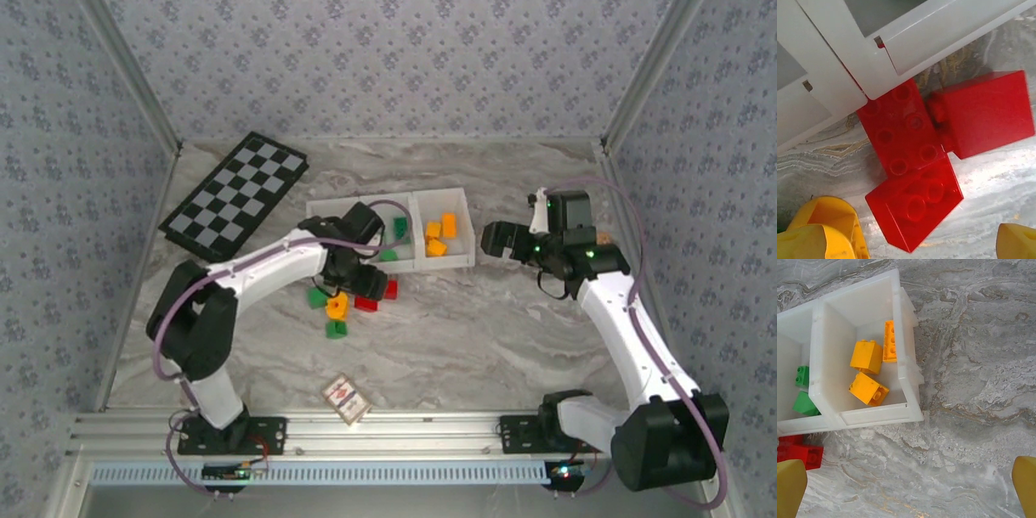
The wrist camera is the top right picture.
1. The yellow lego at (834, 228) is on the left or the right of the end effector?
left
2. fingertips to the yellow lego at (834, 228), forward component along the gripper's axis only? Measure in centimeters. Number only.
2.4
